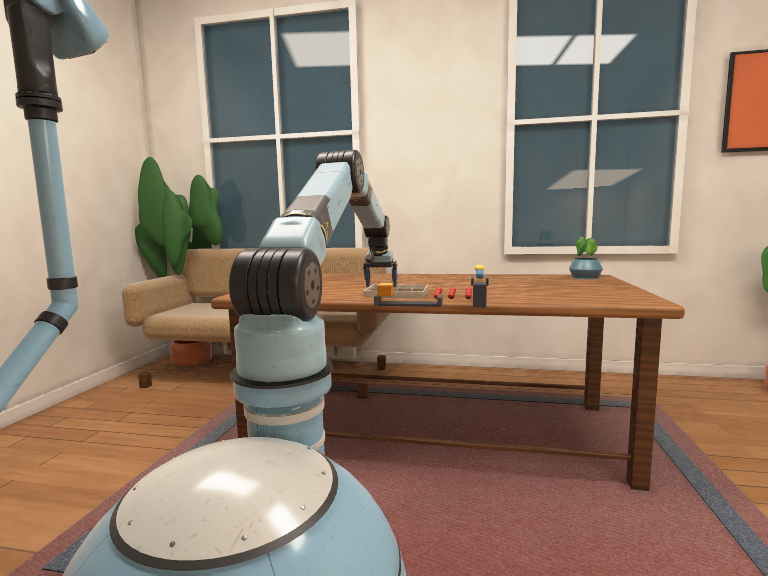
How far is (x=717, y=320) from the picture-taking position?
304.7 cm

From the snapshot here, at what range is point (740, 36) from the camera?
9.127ft

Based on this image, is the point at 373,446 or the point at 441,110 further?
the point at 441,110

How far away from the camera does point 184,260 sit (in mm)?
3410

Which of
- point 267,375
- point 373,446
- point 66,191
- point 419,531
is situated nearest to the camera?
point 267,375

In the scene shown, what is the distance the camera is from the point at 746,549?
147.8 cm

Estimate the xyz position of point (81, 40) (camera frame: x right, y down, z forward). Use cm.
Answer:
(-42.9, -35.1, 64.4)

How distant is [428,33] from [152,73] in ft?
7.137

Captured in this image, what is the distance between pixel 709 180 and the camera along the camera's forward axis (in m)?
2.932

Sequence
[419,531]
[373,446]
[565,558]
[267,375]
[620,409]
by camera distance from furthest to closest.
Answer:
[620,409]
[373,446]
[419,531]
[565,558]
[267,375]

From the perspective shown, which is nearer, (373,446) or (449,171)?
(373,446)

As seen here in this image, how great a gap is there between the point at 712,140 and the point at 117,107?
4.105 meters

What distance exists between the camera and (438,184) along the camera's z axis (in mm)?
3272

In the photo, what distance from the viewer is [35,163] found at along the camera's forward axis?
62.3 centimetres

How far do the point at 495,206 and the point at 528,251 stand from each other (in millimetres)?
393

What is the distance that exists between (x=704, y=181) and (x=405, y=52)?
2.162 meters

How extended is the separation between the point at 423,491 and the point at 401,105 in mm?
2545

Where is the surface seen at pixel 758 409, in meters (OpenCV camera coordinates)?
(2.127, 0.690, 2.581)

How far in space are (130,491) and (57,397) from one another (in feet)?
9.175

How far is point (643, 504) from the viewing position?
172.8cm

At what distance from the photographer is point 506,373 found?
3255 mm

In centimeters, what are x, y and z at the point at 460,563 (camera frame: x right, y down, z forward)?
(24.5, 88.1, 145.2)

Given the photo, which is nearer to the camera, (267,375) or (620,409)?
(267,375)
